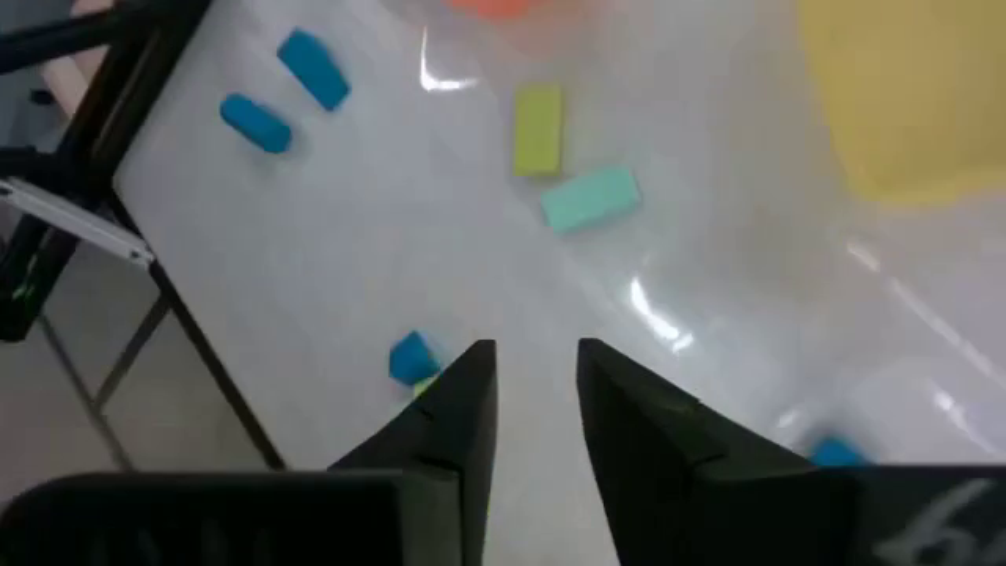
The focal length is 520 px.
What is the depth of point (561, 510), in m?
0.373
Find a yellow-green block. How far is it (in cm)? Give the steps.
Pixel: (539, 96)
Opposite edges: (538, 84), (538, 175)
Apparent size = 175 - 84 = 91 px
Actual size: about 6.1 cm
Distance = focal length * actual size / apparent size = 520 * 6.1 / 91 = 34.9 cm
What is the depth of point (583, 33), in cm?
34.7
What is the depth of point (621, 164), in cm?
34.1
